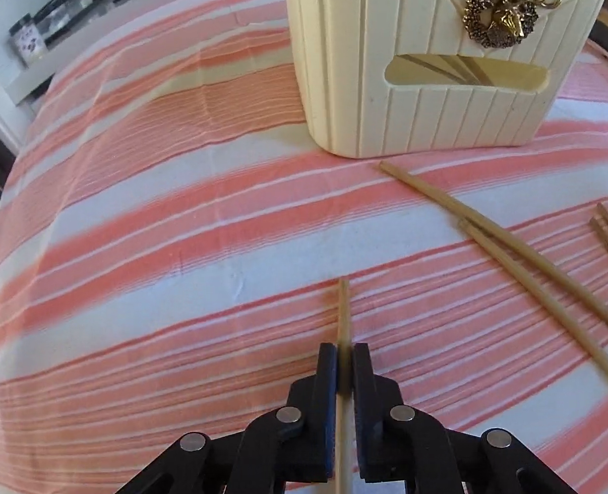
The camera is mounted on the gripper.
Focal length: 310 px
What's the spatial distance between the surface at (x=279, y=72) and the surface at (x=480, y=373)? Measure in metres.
Best guess: 0.240 m.
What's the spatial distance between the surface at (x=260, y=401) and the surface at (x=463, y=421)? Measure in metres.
Best guess: 0.086 m.
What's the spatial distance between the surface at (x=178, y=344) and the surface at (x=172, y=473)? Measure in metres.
Best guess: 0.081 m.
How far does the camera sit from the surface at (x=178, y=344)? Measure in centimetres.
13.1 cm.
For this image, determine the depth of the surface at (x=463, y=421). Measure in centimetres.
Somewhere near 10.1 cm.
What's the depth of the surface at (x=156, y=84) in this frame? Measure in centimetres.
The depth is 23.9 cm.
